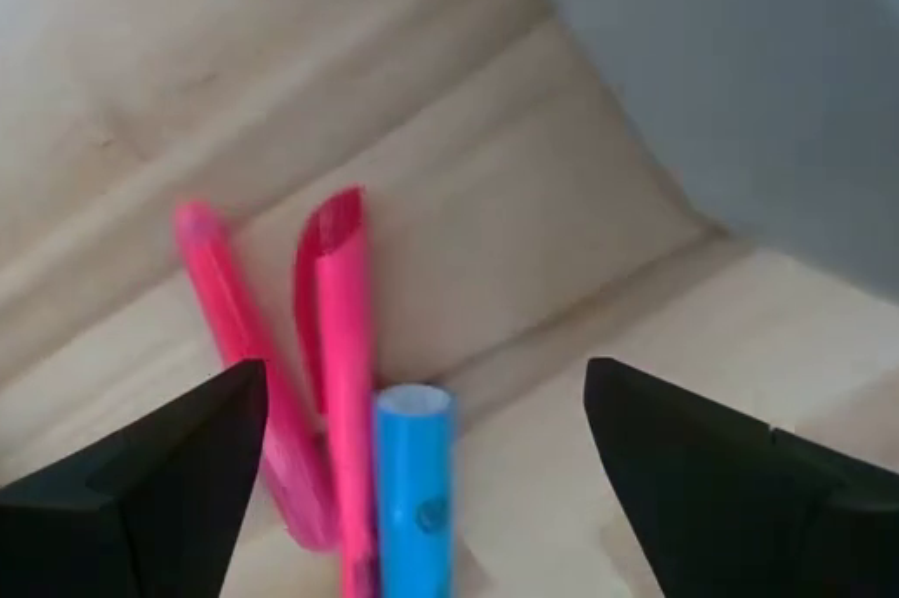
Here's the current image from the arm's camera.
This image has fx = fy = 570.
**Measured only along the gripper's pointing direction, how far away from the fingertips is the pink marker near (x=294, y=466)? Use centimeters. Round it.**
Still 2 centimeters.

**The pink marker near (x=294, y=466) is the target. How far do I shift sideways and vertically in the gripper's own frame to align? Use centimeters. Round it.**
Go 3 centimeters left and 3 centimeters down.

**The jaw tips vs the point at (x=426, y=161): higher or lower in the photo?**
The jaw tips are lower in the photo.

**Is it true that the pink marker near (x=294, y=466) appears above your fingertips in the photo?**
No.

